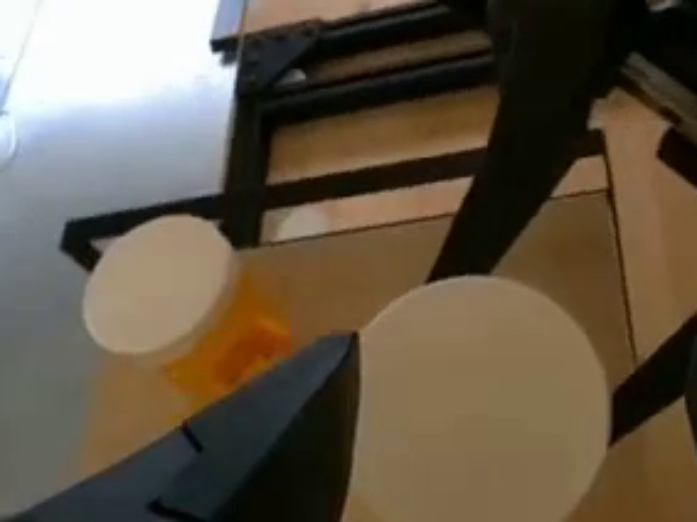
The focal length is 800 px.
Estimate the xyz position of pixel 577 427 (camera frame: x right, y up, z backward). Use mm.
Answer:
(41, -30, -140)

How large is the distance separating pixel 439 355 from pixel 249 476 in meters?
0.089

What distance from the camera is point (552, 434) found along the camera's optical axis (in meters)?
0.142

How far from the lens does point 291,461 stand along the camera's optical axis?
0.078m

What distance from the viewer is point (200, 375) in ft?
0.884

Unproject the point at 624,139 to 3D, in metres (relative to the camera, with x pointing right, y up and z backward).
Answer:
(0.173, 0.076, -0.480)

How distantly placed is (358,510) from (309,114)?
351 mm

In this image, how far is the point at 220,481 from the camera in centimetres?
6.7

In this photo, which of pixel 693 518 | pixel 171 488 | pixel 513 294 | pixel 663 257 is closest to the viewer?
pixel 171 488

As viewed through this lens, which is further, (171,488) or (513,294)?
(513,294)

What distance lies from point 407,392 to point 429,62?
1.376ft

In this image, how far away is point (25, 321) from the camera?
1.629m

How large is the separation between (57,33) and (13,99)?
0.233 metres

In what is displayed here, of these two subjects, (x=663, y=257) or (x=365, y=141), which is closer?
(x=663, y=257)

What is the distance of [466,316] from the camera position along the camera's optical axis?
154mm

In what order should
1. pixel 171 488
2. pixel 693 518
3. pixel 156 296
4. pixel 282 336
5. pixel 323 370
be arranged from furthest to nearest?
1. pixel 693 518
2. pixel 282 336
3. pixel 156 296
4. pixel 323 370
5. pixel 171 488

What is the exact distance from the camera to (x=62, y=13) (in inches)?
87.38

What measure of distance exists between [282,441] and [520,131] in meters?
0.134

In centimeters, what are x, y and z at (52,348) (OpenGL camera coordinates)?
(-53.9, -16.0, -156.4)

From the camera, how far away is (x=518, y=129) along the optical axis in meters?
0.190

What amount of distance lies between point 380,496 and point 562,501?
34 millimetres

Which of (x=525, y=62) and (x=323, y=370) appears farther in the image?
(x=525, y=62)

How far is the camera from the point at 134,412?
31.6 cm
